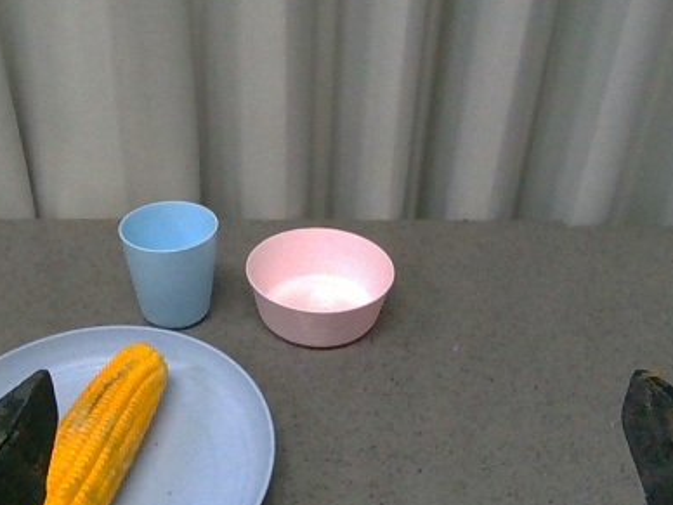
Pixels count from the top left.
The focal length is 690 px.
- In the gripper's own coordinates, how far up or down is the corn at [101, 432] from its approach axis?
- You'd move 23 cm down.
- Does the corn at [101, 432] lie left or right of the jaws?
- Easy: left.
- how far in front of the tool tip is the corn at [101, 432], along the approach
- Roughly 21 cm.
